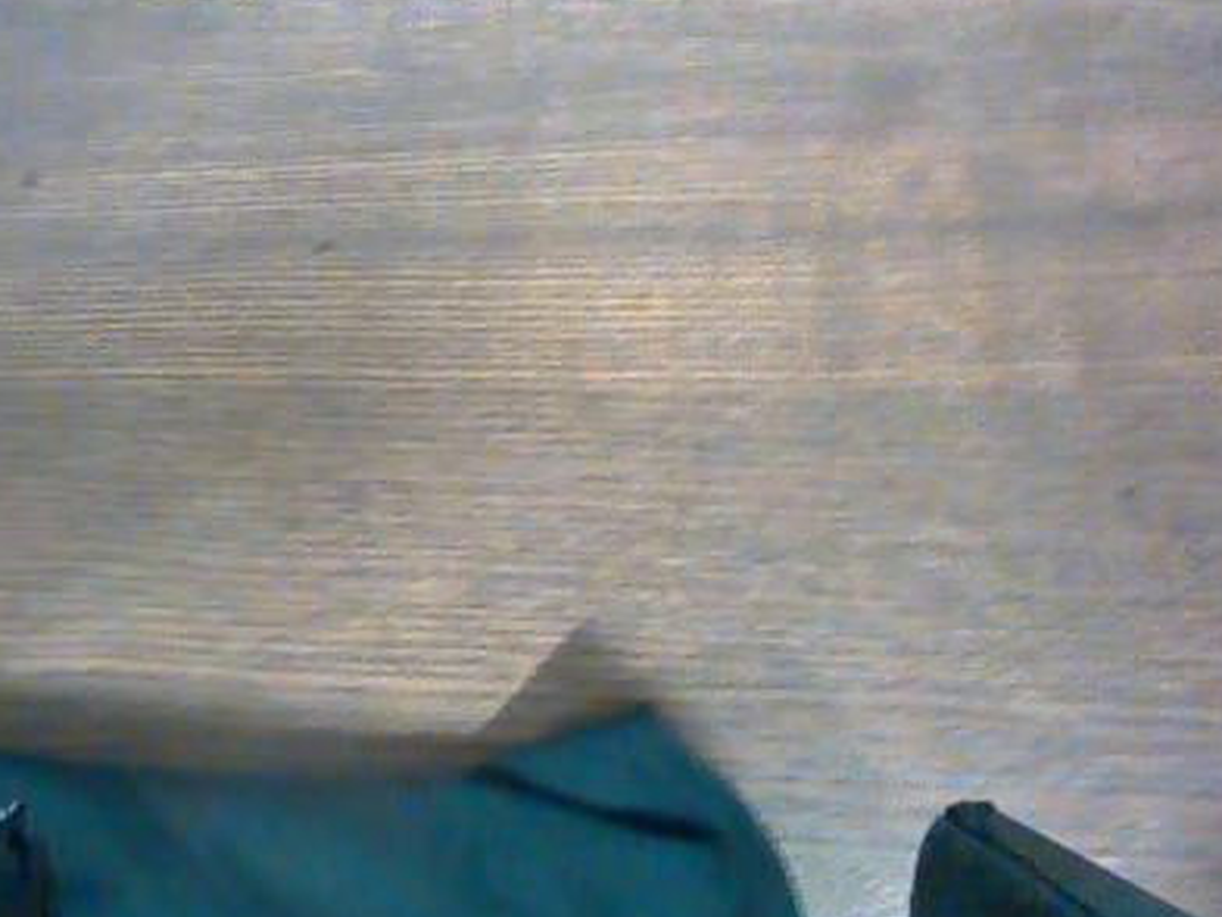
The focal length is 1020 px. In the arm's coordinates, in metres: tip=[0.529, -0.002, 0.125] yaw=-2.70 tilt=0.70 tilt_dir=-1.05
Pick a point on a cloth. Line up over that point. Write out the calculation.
Cloth: at (531, 902)
Spot straight below the gripper: (515, 812)
Gap right in the picture ≈ 0.004 m
Gap up in the picture ≈ -0.018 m
Picture right, in the arm's axes = (cos(yaw), sin(yaw)) = (cos(-2.70), sin(-2.70)) = (-0.904, -0.427)
Picture up, in the arm's axes = (-sin(yaw), cos(yaw)) = (0.427, -0.904)
Move = gap right × picture right + gap up × picture up = 0.004 × (-0.904, -0.427) + (-0.018) × (0.427, -0.904) = (-0.011, 0.015) m
Goal = tip + move = (0.529, -0.002) + (-0.011, 0.015) = (0.518, 0.013) m
Length of the move = √((-0.011)² + 0.015²) = 0.019 m
Lined up before moving (within 0.02 m)? 0.019 < 0.02, so yes
